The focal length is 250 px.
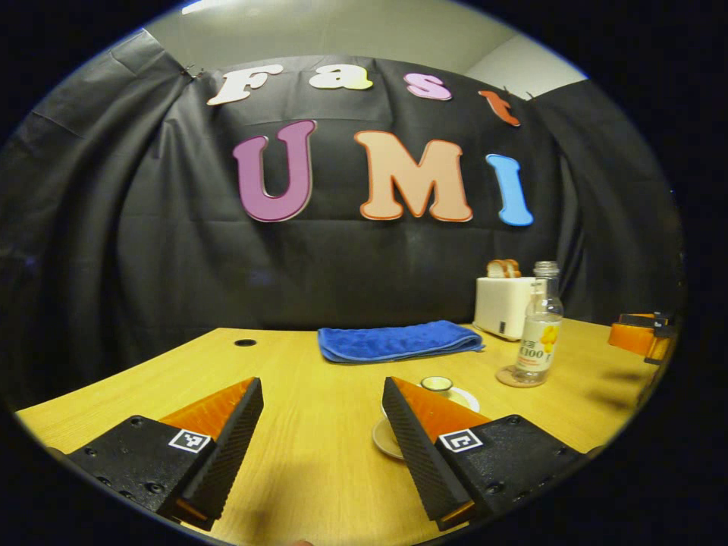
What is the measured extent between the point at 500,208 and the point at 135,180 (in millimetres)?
1097

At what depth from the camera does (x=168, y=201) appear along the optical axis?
49.3 cm

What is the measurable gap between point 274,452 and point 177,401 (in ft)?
0.507

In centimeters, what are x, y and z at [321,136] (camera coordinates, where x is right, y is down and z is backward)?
(-10.7, -46.5, -61.6)

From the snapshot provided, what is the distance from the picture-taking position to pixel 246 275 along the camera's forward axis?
60.9 centimetres

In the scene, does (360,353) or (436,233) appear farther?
(436,233)

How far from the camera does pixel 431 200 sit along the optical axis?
65.6cm

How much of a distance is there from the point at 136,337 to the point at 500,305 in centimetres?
97.9

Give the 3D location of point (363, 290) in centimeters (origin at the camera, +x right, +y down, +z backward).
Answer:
(0.0, 5.4, -64.5)

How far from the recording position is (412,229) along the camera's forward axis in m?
0.652

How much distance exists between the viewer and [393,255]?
648mm

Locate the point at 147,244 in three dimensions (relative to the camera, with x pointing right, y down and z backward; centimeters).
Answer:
(-58.2, -9.4, -46.2)

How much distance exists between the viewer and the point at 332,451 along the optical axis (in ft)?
0.543

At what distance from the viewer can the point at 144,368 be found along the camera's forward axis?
0.810 ft

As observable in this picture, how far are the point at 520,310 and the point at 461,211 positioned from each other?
1.181 ft

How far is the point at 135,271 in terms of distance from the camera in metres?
0.440

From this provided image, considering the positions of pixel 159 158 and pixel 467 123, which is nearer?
pixel 159 158

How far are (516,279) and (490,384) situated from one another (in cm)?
29.8

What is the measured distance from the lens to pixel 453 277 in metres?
0.662

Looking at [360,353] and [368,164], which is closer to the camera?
[360,353]

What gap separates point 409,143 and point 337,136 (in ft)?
0.732
